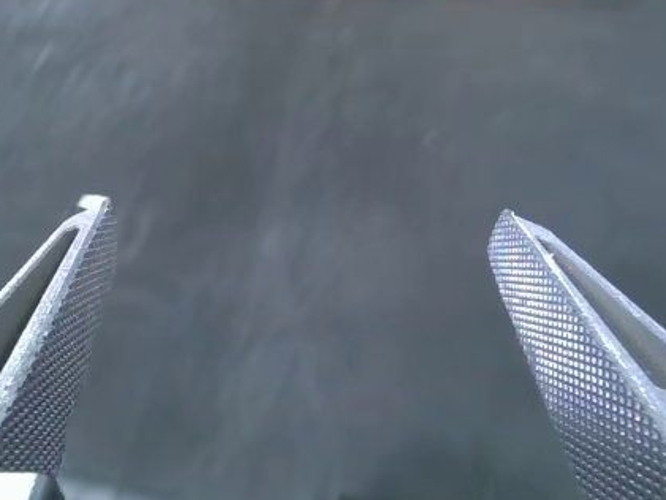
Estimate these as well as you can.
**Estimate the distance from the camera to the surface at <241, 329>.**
About 33.6cm

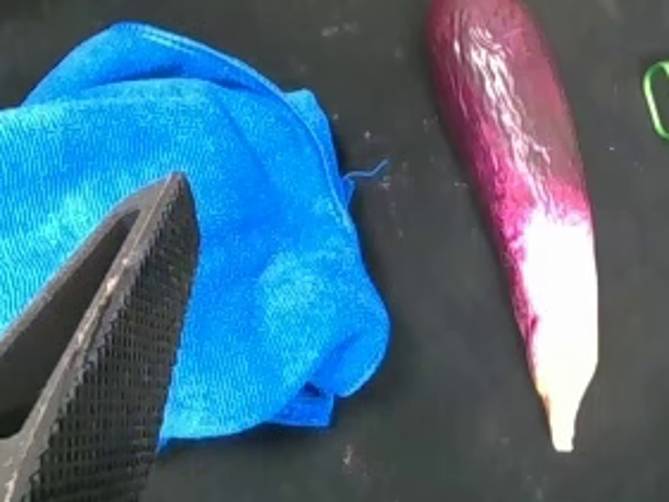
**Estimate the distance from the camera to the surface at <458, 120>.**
About 27.5cm

